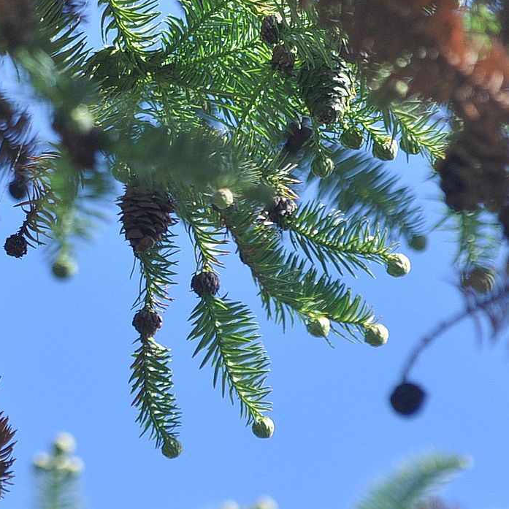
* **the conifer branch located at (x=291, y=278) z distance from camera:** 62cm.
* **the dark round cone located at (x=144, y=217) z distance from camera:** 64cm.
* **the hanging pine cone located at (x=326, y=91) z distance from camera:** 61cm.
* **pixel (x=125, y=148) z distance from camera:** 42cm.
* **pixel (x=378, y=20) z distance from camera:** 43cm.
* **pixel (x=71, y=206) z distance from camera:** 42cm.
